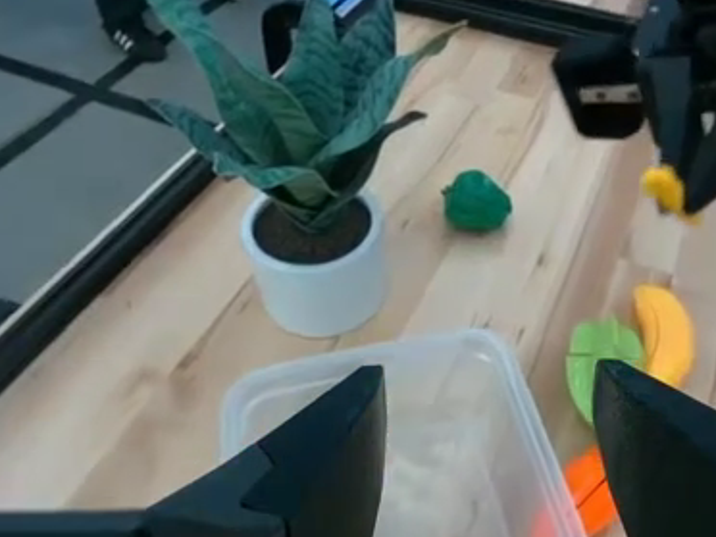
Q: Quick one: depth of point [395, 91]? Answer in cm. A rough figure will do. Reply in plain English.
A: Measured from the camera, point [395, 91] is 31 centimetres away.
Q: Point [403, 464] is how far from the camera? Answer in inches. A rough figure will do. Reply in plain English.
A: Measured from the camera, point [403, 464] is 15 inches away.
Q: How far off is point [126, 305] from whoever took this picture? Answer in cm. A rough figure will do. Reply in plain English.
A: Relative to the camera, point [126, 305] sits at a depth of 50 centimetres.
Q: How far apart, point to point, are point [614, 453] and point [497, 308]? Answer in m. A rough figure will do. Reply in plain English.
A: Point [497, 308] lies at a distance from point [614, 453] of about 0.38 metres.
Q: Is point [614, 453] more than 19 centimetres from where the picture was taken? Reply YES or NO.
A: NO
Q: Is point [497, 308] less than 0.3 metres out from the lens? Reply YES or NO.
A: NO
